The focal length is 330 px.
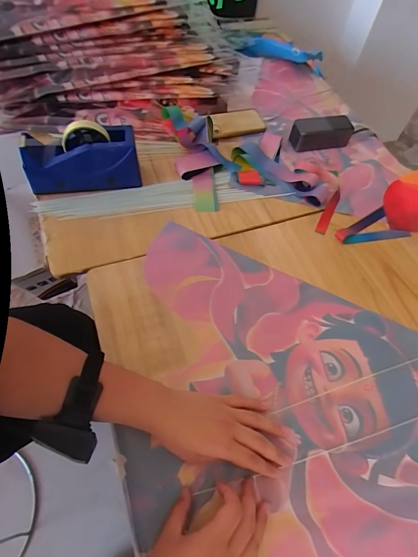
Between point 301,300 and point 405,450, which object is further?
point 301,300

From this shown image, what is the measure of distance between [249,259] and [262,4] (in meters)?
0.888

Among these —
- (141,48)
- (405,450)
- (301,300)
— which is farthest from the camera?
(141,48)

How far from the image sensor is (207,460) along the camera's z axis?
0.409 meters

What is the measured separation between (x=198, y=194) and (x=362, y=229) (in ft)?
1.079

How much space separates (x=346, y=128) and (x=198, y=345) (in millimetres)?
570

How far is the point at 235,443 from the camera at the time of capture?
408 millimetres

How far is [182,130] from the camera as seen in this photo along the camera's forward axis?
2.394 ft

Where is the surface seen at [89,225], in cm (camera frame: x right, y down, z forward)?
(-22.3, -9.9, 62.1)

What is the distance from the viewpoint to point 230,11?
1006mm

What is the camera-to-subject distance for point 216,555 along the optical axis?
33.5 cm

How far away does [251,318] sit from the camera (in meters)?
0.539

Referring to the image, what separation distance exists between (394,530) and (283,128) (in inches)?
30.20

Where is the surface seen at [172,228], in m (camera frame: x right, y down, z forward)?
(-0.068, -0.091, 0.614)

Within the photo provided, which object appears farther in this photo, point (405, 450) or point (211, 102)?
point (211, 102)

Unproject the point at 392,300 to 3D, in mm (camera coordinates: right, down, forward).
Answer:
(314, 37, 570)

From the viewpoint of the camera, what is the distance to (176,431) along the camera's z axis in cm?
40.1

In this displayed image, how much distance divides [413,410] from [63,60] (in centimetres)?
92.1

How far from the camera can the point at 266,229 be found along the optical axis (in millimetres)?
641

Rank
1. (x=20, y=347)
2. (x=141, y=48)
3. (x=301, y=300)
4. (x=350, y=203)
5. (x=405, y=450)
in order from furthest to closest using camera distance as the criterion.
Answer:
(x=141, y=48), (x=350, y=203), (x=301, y=300), (x=405, y=450), (x=20, y=347)

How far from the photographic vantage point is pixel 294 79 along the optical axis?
0.882m

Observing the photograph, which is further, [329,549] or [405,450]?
[405,450]

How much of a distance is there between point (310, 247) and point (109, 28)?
0.653 metres
